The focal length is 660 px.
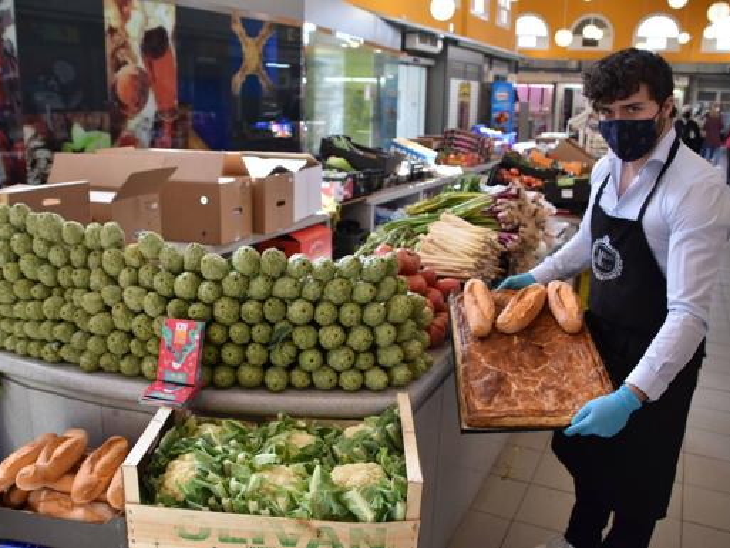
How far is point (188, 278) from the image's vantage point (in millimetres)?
2030

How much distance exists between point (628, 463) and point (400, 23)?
28.1 feet

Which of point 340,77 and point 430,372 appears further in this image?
point 340,77

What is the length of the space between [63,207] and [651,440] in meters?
2.75

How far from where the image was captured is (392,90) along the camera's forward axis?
34.2 ft

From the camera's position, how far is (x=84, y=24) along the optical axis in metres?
4.74

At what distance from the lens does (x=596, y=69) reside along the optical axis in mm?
2108

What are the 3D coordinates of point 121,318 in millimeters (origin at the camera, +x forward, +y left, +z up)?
(2090, 785, -142)

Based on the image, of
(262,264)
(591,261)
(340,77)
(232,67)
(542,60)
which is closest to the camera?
(262,264)

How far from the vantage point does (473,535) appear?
3.05m

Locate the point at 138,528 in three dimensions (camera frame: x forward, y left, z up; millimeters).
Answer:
(1639, 571, -643)

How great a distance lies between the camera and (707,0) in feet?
71.0

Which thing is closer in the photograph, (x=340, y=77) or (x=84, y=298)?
(x=84, y=298)

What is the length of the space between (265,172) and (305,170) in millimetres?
339

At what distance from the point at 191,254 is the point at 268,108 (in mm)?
5521

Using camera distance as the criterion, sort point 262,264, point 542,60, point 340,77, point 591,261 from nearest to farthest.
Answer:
point 262,264
point 591,261
point 340,77
point 542,60

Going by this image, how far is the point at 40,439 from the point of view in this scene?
81.5 inches

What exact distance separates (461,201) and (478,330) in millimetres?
2329

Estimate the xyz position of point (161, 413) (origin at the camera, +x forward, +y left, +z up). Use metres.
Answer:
(1.93, 0.60, -0.41)

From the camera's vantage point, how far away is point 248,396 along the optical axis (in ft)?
6.77

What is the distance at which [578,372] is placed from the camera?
203 cm

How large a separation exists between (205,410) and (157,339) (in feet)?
0.91

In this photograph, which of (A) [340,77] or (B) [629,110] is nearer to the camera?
(B) [629,110]
